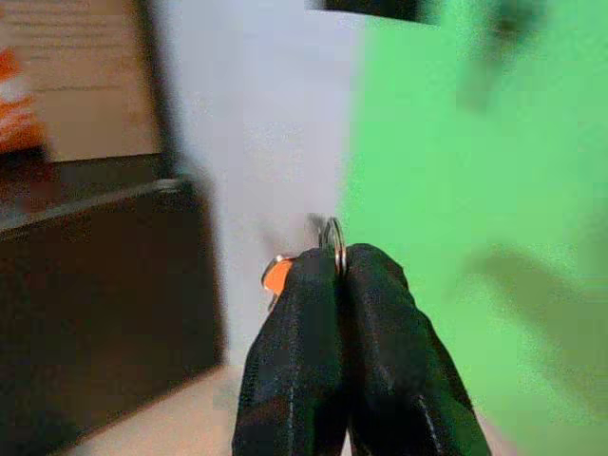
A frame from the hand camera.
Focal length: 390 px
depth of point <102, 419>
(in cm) Its depth is about 76.8 centimetres.
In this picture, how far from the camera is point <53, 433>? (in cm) I'd estimate 75.1 centimetres.
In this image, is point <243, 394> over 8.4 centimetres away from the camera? nope
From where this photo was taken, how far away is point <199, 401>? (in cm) 83.8 centimetres.
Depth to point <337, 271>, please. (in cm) Roughly 8.7 centimetres from the viewpoint.
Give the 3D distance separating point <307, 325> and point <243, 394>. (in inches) They're about 0.6 inches apart.
